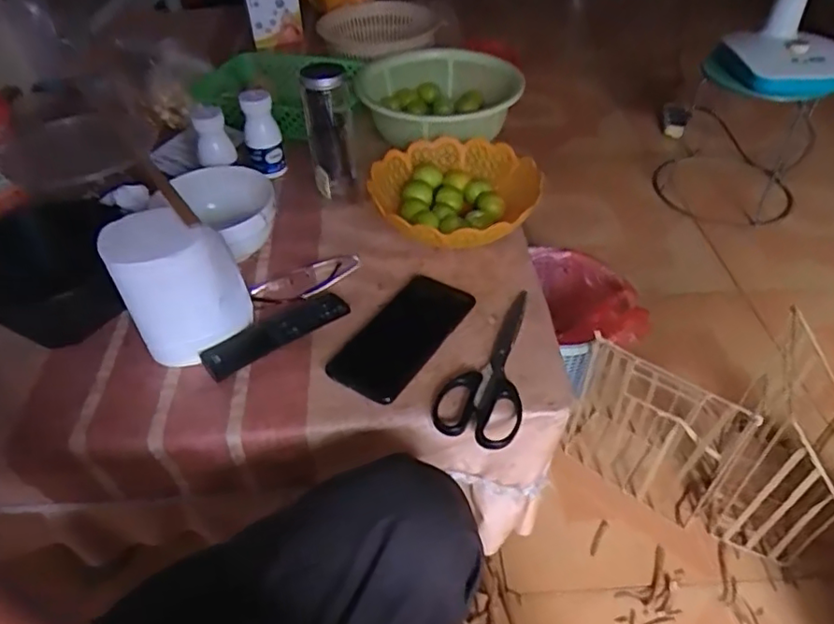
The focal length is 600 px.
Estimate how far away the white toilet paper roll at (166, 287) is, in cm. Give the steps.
Edges: (124, 216), (198, 364)
Physical span across the line of sight ≈ 15.3 cm
Span in pixels = √((198 - 124)² + (364 - 216)²) = 165 px
Distance = focal length × physical span / span in pixels = 600 × 15.3 / 165 = 55.6 cm
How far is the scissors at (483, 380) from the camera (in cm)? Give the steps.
Edges: (515, 297), (510, 442)
Physical span across the line of sight ≈ 13.8 cm
Span in pixels = √((515 - 510)² + (442 - 297)²) = 145 px
Distance = focal length × physical span / span in pixels = 600 × 13.8 / 145 = 57.1 cm
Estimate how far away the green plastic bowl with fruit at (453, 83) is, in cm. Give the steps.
Edges: (356, 95), (525, 80)
Physical span across the line of sight ≈ 25.0 cm
Span in pixels = √((525 - 356)² + (95 - 80)²) = 170 px
Distance = focal length × physical span / span in pixels = 600 × 25.0 / 170 = 88.2 cm
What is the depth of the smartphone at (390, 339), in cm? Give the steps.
Edges: (445, 283), (353, 390)
Physical span across the line of sight ≈ 13.9 cm
Span in pixels = √((445 - 353)² + (390 - 283)²) = 141 px
Distance = focal length × physical span / span in pixels = 600 × 13.9 / 141 = 59.1 cm
